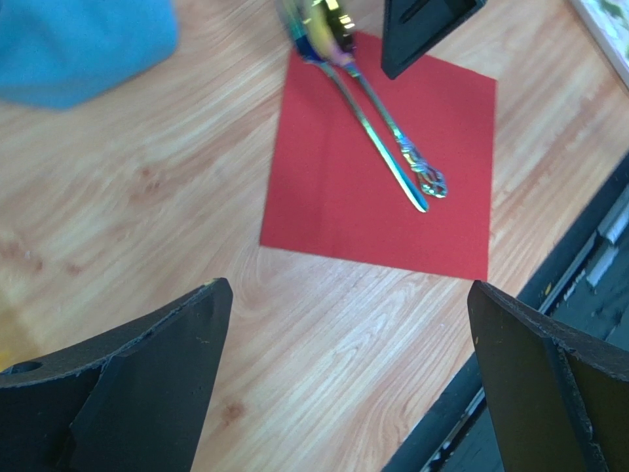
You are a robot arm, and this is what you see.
### In 3D, how far are the fingertips from the red napkin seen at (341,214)?
I'd put it at 19.6 centimetres.

### Sideways distance, fingertips to the shiny spoon seen at (329,23)?
Estimate: 1.9 centimetres left.

### tcp to the shiny spoon seen at (329,23) along the approach axis, how far
26.4 centimetres more.

